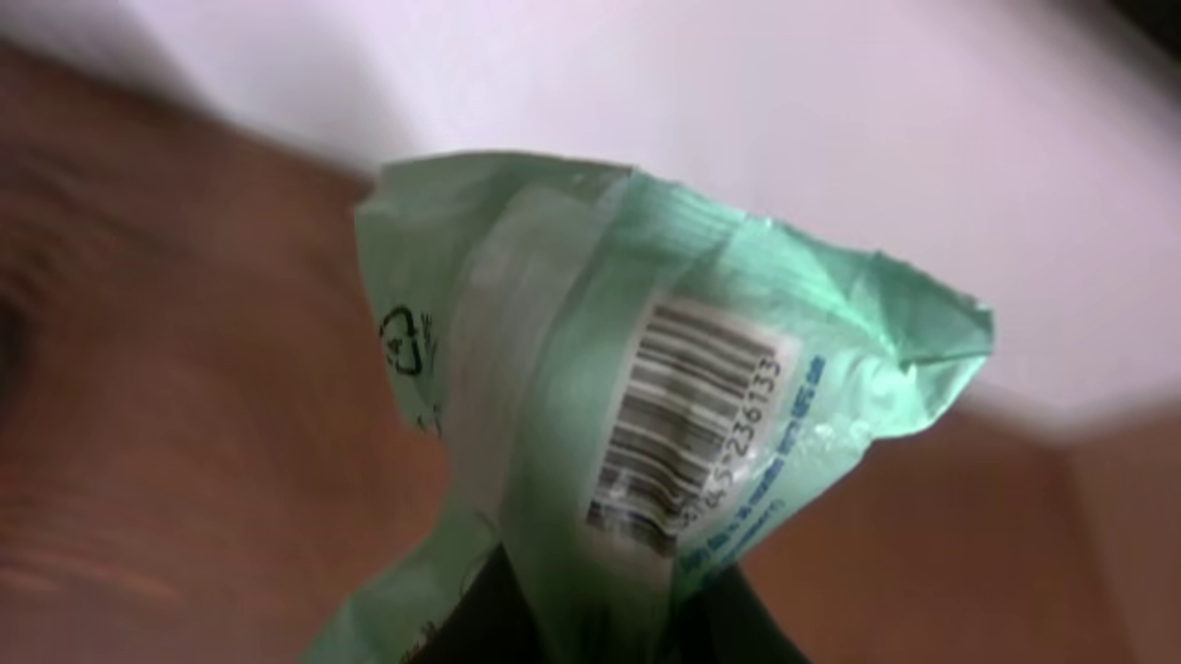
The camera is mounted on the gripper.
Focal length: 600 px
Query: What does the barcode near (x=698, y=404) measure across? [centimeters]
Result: 1.6 cm
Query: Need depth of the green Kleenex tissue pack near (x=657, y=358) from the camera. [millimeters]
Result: 70 mm
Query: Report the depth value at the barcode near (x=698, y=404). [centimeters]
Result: 6.9 cm
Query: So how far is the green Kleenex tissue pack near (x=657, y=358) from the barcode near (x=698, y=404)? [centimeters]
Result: 0.7 cm
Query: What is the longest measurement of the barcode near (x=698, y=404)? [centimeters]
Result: 2.8 cm
